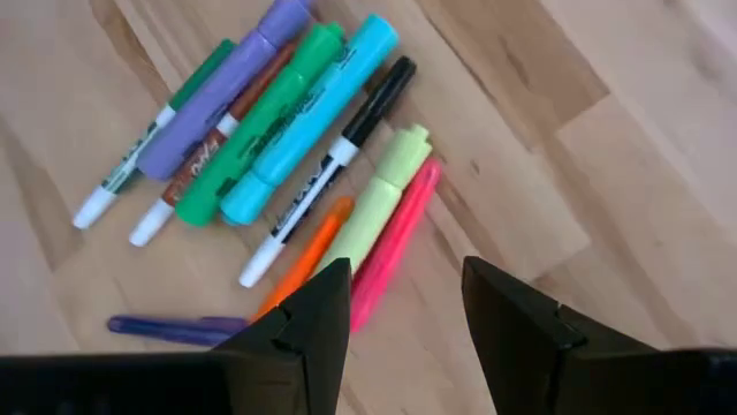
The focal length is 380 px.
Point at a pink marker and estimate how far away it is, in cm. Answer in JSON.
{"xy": [401, 235], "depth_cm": 17.4}
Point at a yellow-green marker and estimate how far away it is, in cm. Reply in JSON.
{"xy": [378, 202], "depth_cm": 17.0}
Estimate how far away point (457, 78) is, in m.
0.177
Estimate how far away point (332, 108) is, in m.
0.175
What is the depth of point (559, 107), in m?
0.168
